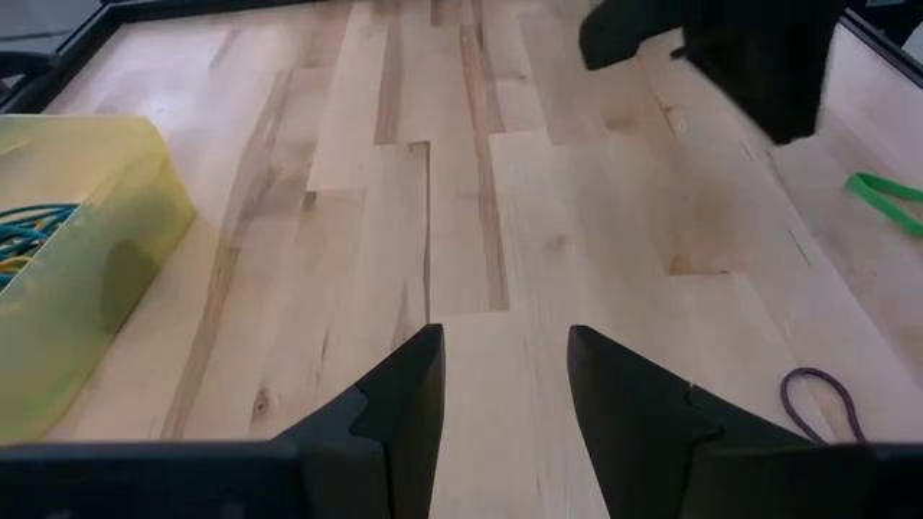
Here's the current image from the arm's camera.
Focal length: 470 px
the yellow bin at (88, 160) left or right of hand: Left.
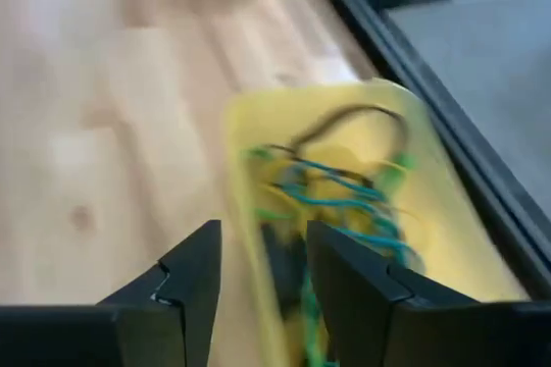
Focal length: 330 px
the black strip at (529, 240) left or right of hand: Right.
